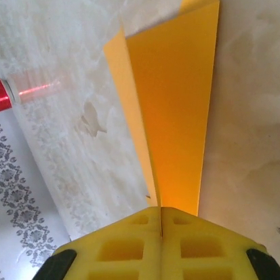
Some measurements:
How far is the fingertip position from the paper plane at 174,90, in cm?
approx 4.9 cm
